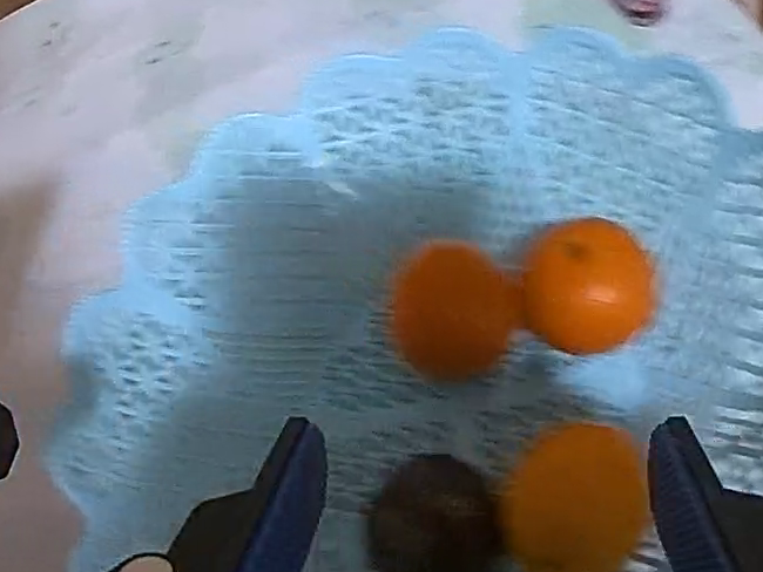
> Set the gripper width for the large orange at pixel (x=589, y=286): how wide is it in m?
0.04 m
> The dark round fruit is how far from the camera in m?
0.16 m
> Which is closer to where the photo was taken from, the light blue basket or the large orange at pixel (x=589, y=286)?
the large orange
